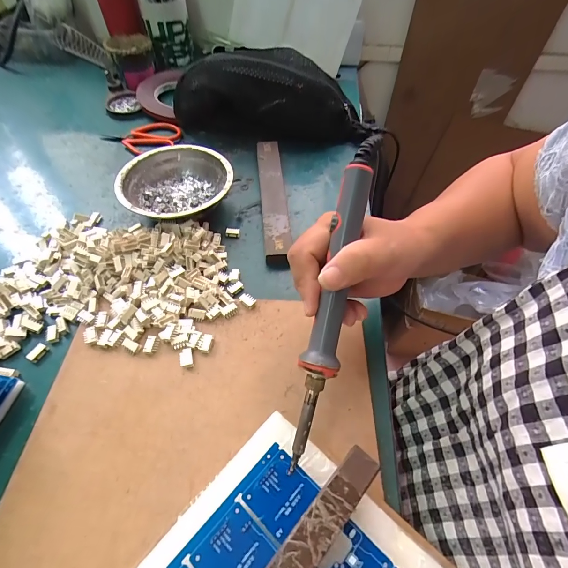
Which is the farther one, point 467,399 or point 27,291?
point 27,291

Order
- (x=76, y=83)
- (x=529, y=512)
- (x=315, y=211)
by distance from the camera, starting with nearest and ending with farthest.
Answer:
(x=529, y=512) → (x=315, y=211) → (x=76, y=83)

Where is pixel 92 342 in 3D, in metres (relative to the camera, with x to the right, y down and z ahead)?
(-0.172, 0.052, 0.292)

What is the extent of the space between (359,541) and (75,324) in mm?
289

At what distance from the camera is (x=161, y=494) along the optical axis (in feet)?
0.750

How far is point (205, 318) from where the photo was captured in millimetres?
308

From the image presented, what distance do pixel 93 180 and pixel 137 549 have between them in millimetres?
405

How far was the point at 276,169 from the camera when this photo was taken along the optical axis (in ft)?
1.395

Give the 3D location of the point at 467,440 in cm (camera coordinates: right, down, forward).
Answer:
(13.1, 11.1, 23.2)

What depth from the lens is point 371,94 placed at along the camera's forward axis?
63.7cm

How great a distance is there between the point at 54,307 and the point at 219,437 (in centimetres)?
20.3

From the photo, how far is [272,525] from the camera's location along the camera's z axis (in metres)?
0.201

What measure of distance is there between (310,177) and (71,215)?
0.303 meters

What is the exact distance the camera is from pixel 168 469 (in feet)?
0.780

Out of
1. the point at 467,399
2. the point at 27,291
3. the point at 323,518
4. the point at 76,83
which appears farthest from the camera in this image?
the point at 76,83

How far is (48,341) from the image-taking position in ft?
0.960

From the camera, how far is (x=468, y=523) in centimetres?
21.7

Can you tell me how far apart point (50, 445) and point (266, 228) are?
10.64 inches

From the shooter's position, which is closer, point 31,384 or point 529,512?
point 529,512

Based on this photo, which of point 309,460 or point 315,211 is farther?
point 315,211

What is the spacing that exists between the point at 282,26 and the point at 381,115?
10.32 inches

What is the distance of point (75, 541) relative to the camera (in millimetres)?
211

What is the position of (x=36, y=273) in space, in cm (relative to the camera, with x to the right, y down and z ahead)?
(-25.1, -1.0, 33.0)
